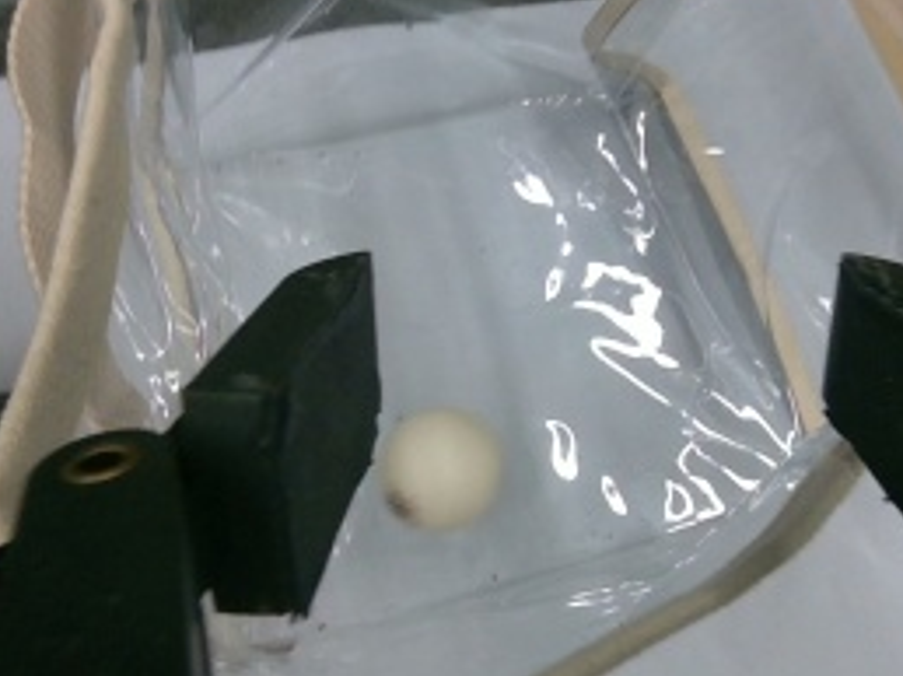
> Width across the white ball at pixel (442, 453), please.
1.8 inches
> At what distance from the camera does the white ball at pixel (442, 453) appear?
11.9 inches
